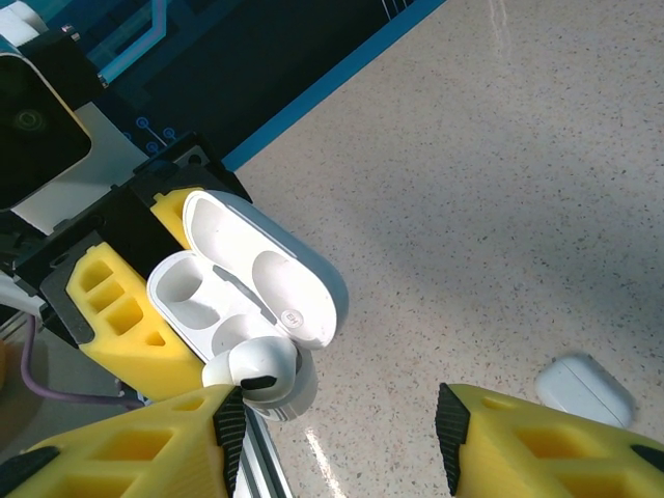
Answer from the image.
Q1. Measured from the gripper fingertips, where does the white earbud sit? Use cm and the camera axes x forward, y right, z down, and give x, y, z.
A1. (0.1, -1.8, -0.9)

